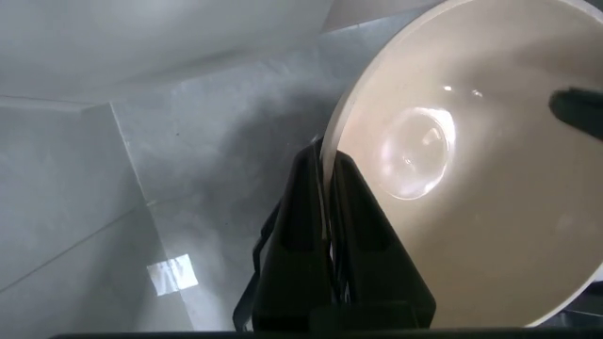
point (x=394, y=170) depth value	16.9 centimeters
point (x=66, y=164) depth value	44.9 centimeters
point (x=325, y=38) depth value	63.1 centimeters
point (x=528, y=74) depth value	14.8 centimeters
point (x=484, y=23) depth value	12.9 centimeters
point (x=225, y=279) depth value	74.9 centimeters
